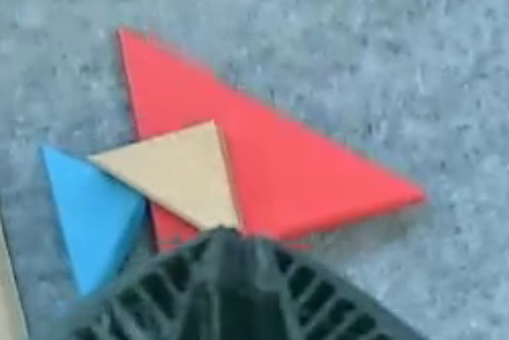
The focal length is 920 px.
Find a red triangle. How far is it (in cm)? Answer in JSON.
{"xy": [300, 184], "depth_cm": 22.8}
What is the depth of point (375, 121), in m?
0.240
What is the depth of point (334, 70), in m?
0.246
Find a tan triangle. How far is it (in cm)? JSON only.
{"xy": [178, 172], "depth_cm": 22.7}
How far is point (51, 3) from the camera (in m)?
0.265
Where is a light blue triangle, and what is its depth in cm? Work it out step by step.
Position in the image: (100, 212)
Opposite edges: (60, 222), (144, 202)
Apparent span = sqrt((144 - 60)^2 + (222 - 202)^2) = 86 px
Actual span: about 2.3 cm
Distance = focal length * actual span / apparent span = 920 * 2.3 / 86 = 24.6 cm
